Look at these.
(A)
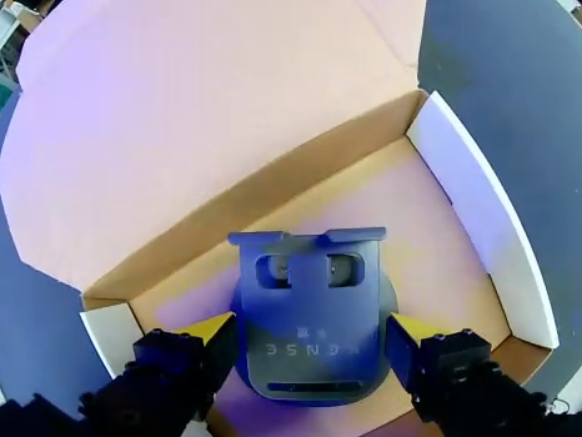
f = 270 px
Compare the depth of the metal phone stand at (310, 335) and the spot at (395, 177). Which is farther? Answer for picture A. spot at (395, 177)
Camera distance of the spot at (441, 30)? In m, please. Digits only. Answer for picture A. 0.135
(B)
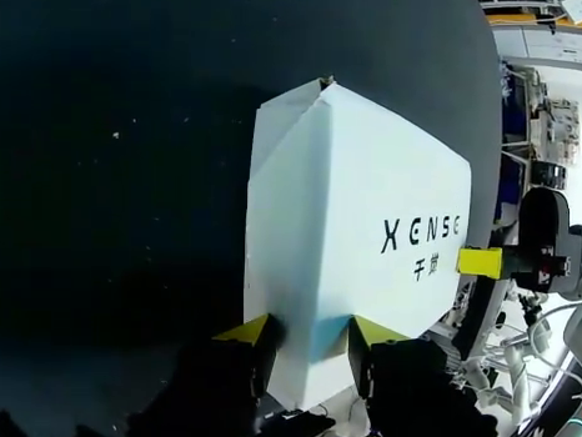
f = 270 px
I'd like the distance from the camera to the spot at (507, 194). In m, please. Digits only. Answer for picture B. 3.125
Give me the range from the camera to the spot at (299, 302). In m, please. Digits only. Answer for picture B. 0.094
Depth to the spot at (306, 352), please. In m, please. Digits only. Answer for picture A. 0.091
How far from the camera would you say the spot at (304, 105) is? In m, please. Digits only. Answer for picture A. 0.089
